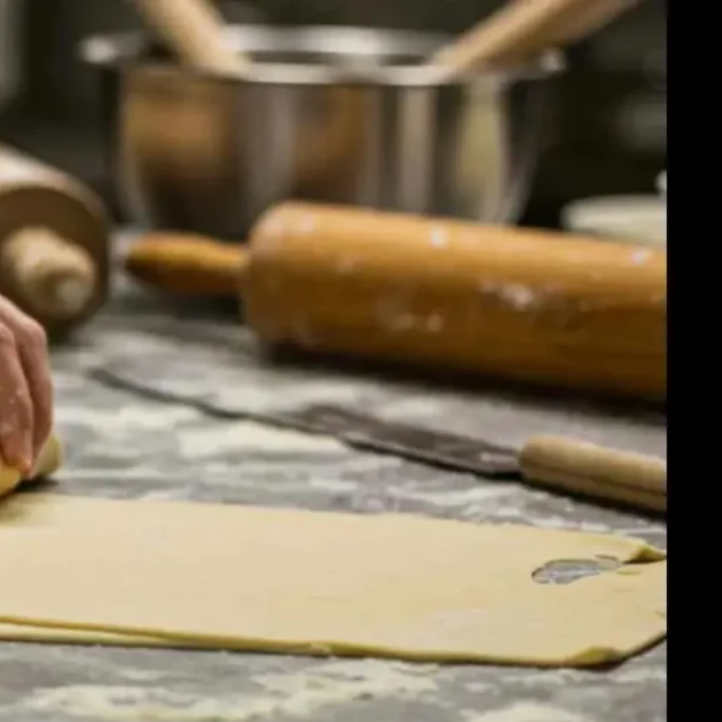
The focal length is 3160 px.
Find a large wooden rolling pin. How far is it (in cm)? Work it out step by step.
Position in the image: (437, 294)
Edges: (131, 253), (661, 328)
Apparent span = √((661 − 131)² + (328 − 253)²) = 535 px
True span ≈ 24.7 cm
Depth = focal length × true span ÷ apparent span = 3160 × 24.7 ÷ 535 = 145.9 cm
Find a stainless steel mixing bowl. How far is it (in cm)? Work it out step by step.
Position in the image: (317, 130)
Edges: (109, 126), (541, 130)
Apparent span = √((541 − 109)² + (130 − 126)²) = 432 px
True span ≈ 22.3 cm
Depth = focal length × true span ÷ apparent span = 3160 × 22.3 ÷ 432 = 163.1 cm
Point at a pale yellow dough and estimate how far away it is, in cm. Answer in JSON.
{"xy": [170, 572], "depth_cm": 115.5}
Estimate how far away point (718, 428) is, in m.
0.925
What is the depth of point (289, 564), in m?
1.167
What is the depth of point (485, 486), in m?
1.292
